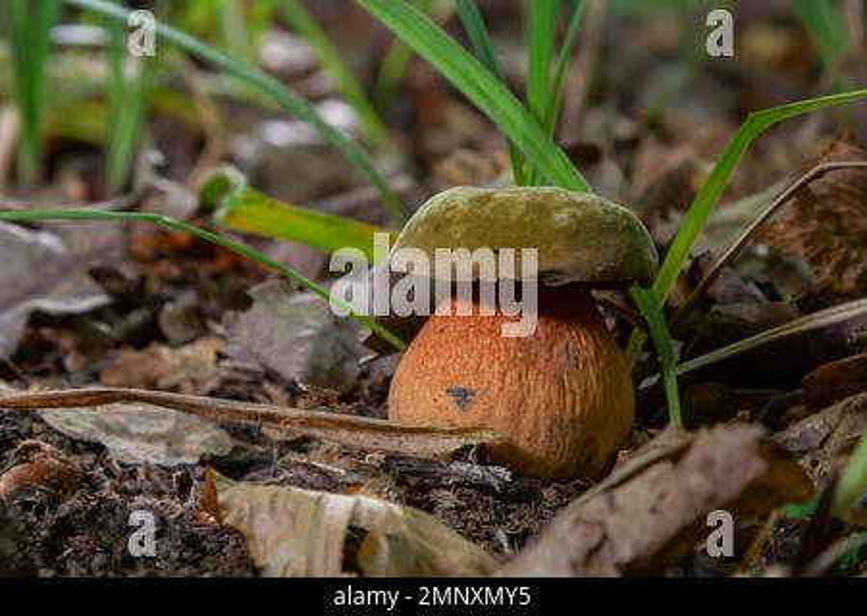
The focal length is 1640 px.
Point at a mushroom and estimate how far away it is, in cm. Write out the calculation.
Pixel: (546, 364)
Opposite edges: (526, 472), (530, 191)
Size in pixels = √((530 - 526)² + (472 - 191)²) = 281 px
Physical size ≈ 7.9 cm
Depth = focal length · physical size / size in pixels = 1640 · 7.9 / 281 = 46.1 cm
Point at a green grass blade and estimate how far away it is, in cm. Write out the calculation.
Pixel: (282, 216)
Opposite edges: (201, 191), (392, 239)
Size in pixels = √((392 - 201)² + (239 - 191)²) = 197 px
Physical size ≈ 6.8 cm
Depth = focal length · physical size / size in pixels = 1640 · 6.8 / 197 = 56.6 cm
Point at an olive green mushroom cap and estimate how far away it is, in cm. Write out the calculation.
Pixel: (540, 228)
Opposite edges: (415, 214), (656, 251)
Size in pixels = √((656 - 415)² + (251 - 214)²) = 244 px
Physical size ≈ 6.6 cm
Depth = focal length · physical size / size in pixels = 1640 · 6.6 / 244 = 44.4 cm
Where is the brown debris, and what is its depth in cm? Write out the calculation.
Pixel: (667, 507)
Opposite edges: (501, 572), (783, 457)
Size in pixels = √((783 - 501)² + (572 - 457)²) = 305 px
Physical size ≈ 7.0 cm
Depth = focal length · physical size / size in pixels = 1640 · 7.0 / 305 = 37.6 cm
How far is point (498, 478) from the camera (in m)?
0.455
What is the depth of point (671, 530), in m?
0.375
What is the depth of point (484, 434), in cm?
45.9
